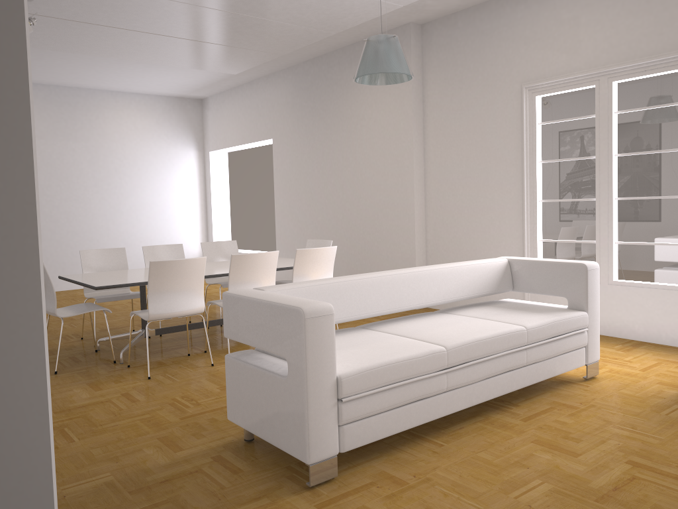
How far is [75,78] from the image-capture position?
9.51 meters

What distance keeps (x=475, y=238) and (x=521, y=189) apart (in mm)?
816

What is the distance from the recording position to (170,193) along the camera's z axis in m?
11.3

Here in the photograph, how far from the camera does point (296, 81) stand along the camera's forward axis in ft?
29.6

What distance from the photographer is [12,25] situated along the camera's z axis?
191 millimetres

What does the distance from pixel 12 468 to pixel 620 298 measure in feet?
19.5

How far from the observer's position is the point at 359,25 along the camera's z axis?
23.5ft

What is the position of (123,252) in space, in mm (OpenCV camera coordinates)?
(-2347, 116, 6394)

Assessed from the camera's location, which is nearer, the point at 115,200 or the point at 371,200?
the point at 371,200

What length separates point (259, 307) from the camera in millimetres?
2939

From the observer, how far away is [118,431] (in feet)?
11.5

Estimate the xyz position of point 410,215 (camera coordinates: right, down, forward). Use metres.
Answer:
(0.89, -0.33, 7.29)

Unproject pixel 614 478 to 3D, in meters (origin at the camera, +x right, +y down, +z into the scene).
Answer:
(1.28, 1.10, 2.73)

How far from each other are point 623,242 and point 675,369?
141 cm

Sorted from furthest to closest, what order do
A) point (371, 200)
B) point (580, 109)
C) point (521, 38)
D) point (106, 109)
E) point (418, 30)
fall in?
point (106, 109) > point (371, 200) > point (418, 30) > point (521, 38) > point (580, 109)

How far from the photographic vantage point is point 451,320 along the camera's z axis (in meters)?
3.88

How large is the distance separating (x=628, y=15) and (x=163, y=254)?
17.3 feet

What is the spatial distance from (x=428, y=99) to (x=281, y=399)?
205 inches

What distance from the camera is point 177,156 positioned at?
1134 cm

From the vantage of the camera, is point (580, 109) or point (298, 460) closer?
point (298, 460)

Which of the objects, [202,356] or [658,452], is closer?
[658,452]

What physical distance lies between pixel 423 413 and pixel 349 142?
5503 mm

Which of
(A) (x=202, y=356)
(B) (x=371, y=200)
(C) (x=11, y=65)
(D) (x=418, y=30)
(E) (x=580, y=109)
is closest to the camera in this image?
(C) (x=11, y=65)
